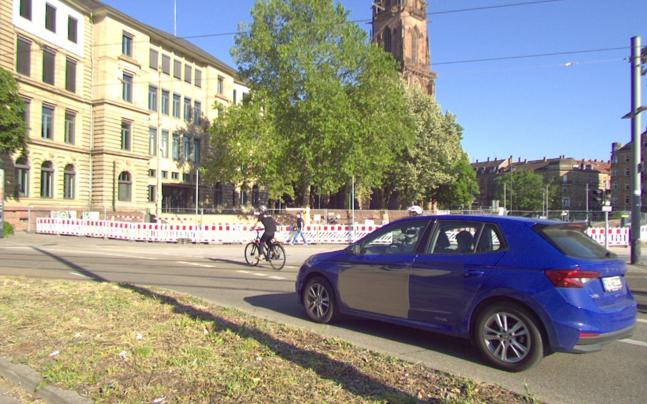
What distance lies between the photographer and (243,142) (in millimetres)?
34972

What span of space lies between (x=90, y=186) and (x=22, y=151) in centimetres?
1164

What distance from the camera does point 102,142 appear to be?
3954cm

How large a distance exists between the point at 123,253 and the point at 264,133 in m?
23.0

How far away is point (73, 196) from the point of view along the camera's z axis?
127 ft

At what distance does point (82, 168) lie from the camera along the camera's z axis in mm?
39351

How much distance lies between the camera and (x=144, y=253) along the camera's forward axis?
18.4m

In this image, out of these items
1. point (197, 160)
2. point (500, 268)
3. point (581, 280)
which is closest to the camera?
point (581, 280)

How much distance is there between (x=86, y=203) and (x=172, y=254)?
86.7ft

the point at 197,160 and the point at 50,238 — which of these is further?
the point at 197,160

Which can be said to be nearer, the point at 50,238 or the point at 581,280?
the point at 581,280

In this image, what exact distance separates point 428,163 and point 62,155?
33.6 meters

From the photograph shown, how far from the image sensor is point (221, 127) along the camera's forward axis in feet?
114

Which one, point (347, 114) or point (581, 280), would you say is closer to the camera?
point (581, 280)

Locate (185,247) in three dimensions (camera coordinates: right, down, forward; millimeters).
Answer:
(-7057, 2236, 22526)

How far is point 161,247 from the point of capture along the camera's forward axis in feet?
71.3

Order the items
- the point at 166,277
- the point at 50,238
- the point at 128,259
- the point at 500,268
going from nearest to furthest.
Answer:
the point at 500,268
the point at 166,277
the point at 128,259
the point at 50,238

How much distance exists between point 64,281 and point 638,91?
57.8 ft

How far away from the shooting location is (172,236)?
1235 inches

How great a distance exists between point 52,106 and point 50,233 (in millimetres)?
13409

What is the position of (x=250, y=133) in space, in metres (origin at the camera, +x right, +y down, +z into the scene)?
(-6.09, -5.51, 36.88)

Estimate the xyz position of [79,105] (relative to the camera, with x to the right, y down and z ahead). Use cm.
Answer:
(-2189, -838, 3912)

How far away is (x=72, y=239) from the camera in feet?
90.6
